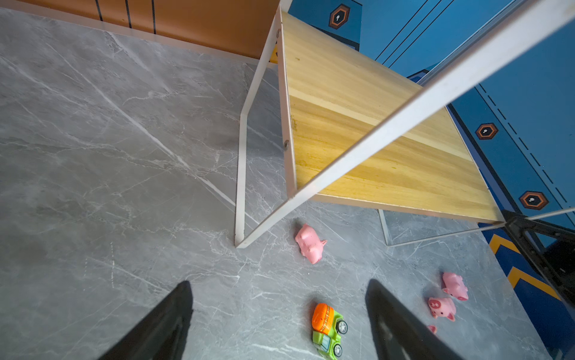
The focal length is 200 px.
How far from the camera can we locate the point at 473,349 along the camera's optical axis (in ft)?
1.199

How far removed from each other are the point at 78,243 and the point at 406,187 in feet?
1.024

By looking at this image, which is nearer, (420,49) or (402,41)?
(402,41)

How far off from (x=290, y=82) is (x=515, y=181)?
0.728 metres

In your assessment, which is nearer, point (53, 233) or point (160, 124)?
point (53, 233)

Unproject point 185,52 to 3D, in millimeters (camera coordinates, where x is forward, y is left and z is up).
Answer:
(344, 164, 199)

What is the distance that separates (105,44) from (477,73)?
410 millimetres

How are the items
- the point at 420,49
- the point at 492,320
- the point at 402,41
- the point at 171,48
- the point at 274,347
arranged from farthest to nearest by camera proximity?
the point at 420,49, the point at 402,41, the point at 492,320, the point at 171,48, the point at 274,347

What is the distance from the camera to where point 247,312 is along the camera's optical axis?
232mm

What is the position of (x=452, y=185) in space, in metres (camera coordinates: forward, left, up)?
(0.222, -0.189, -0.009)

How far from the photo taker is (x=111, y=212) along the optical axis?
0.214 metres

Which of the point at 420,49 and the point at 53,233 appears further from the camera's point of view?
the point at 420,49

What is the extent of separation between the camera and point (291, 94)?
16.4cm

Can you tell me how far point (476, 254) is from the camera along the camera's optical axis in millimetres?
495

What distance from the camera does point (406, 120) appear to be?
82mm

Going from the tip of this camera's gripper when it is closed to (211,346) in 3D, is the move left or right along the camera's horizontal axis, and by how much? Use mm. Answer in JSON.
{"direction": "left", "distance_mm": 71}

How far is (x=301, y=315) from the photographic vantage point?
257 millimetres

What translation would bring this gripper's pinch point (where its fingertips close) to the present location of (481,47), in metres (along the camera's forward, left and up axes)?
(-0.032, -0.062, 0.088)

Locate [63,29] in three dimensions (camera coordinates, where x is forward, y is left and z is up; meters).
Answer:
(0.268, 0.291, 0.185)

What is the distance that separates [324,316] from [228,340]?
11.2cm

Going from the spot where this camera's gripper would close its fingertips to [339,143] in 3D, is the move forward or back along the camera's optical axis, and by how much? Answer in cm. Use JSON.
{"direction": "forward", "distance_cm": 6.7}

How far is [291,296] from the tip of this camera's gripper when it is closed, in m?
0.190

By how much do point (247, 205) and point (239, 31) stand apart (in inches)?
12.74

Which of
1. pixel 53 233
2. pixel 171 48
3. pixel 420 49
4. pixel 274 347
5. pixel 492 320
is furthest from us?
pixel 420 49

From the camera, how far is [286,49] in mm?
188

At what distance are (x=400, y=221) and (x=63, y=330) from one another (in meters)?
0.497

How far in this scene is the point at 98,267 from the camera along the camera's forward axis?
0.192m
